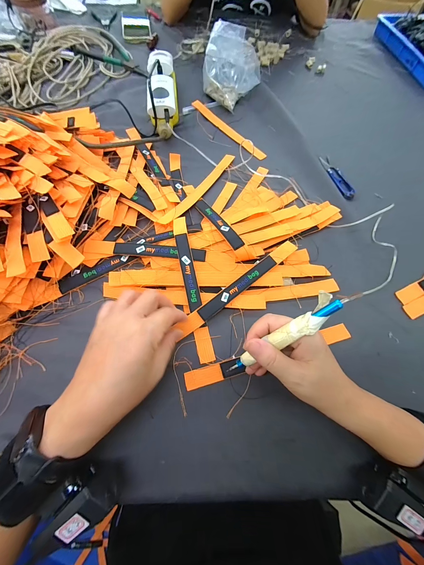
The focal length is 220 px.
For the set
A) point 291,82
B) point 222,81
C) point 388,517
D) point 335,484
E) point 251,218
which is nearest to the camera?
point 388,517

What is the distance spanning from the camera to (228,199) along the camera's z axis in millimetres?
384

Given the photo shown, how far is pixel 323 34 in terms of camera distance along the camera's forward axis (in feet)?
2.145

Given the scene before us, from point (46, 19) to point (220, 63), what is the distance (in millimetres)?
526

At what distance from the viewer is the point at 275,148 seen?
0.449 metres

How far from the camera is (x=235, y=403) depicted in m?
0.252

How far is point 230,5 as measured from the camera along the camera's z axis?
2.147 ft

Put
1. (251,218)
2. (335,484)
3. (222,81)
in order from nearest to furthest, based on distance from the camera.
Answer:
(335,484), (251,218), (222,81)

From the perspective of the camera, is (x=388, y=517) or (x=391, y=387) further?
(x=391, y=387)

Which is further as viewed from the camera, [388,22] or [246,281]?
[388,22]

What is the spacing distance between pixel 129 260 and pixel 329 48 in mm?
861

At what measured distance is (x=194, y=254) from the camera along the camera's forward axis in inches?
12.38

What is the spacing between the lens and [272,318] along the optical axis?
227mm

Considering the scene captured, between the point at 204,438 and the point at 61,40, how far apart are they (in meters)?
0.915

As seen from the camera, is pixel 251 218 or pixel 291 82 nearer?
pixel 251 218

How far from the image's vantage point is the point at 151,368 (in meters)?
0.202

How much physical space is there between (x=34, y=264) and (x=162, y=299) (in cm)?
17.6

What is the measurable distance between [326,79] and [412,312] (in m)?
0.630

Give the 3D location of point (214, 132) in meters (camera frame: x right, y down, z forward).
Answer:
(0.006, -0.325, 0.466)

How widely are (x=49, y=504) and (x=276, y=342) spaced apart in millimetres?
239

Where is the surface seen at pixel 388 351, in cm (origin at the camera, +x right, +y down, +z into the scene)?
(23.5, 9.2, 28.6)

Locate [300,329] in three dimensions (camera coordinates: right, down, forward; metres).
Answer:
(0.082, 0.043, 0.200)

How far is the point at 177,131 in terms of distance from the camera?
1.524ft
